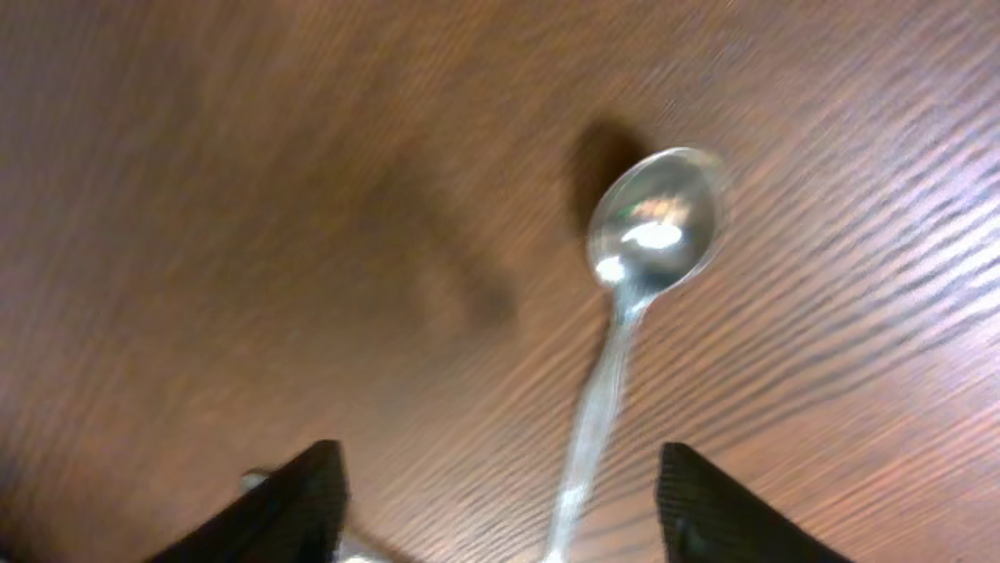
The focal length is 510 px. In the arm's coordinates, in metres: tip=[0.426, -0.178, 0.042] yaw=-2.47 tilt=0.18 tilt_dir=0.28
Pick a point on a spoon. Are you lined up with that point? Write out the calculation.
Spoon: pixel (661, 213)
Where the gripper would land: (526, 343)
Error right in the image: about 0.031 m
Error up in the image: about 0.039 m
Image right, in the arm's axes = (cos(yaw), sin(yaw)) = (cos(-2.47), sin(-2.47)) = (-0.783, -0.622)
Image up, in the arm's axes = (-sin(yaw), cos(yaw)) = (0.622, -0.783)
Move = error right * image right + error up * image up = 0.031 * (-0.783, -0.622) + 0.039 * (0.622, -0.783) = (0.000, -0.050) m
Target = tip + move = (0.426, -0.178) + (0.000, -0.050) = (0.426, -0.228) m
Length of the move = sqrt(0.000^2 + (-0.050)^2) = 0.050 m
Lined up (within 0.02 m)? 0.050 >= 0.02, so no
